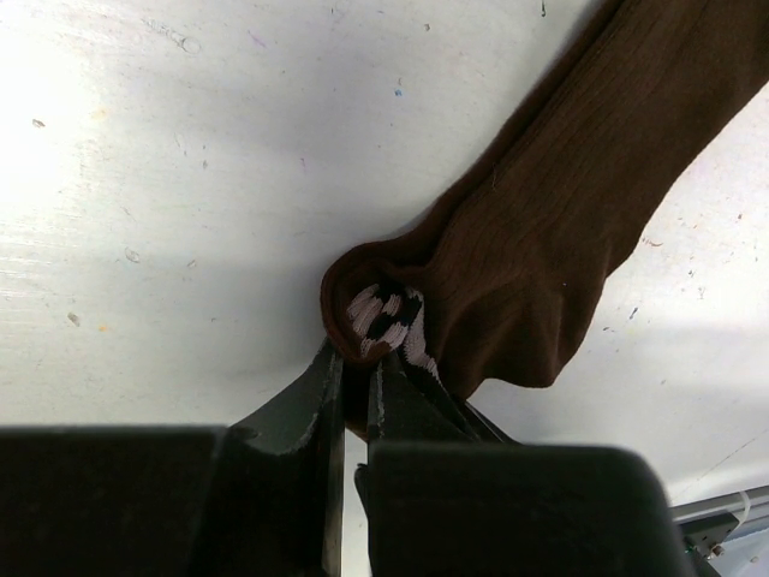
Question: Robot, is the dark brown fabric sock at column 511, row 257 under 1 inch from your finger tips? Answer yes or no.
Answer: No

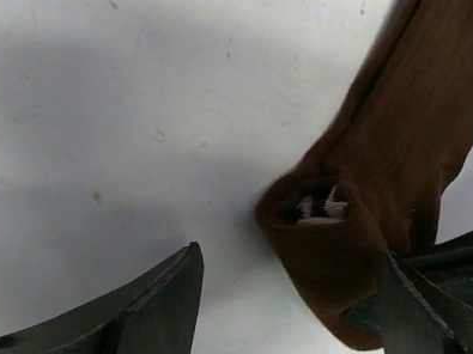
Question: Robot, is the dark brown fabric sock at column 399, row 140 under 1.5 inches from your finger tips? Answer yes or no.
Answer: No

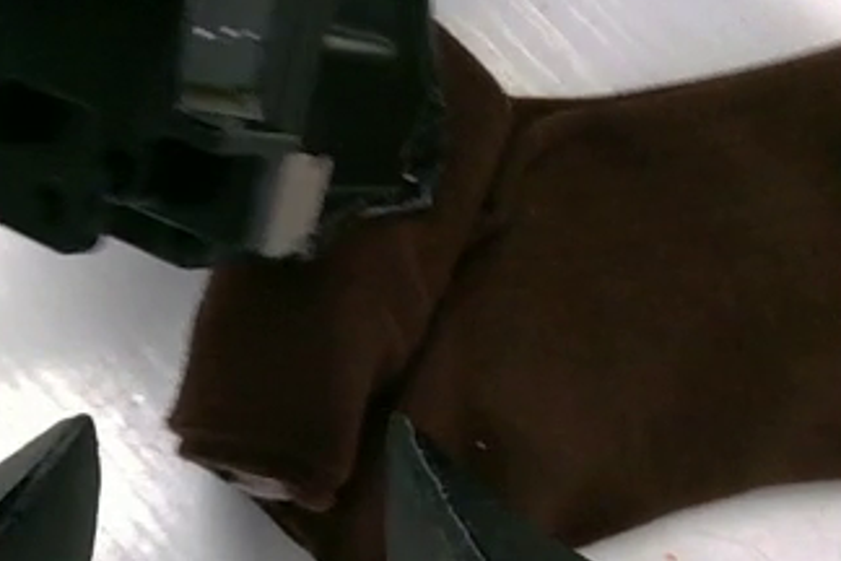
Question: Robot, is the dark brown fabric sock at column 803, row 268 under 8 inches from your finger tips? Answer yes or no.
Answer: Yes

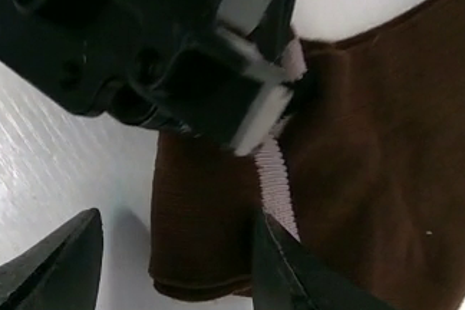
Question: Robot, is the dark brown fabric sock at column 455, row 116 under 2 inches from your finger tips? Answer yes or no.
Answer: No

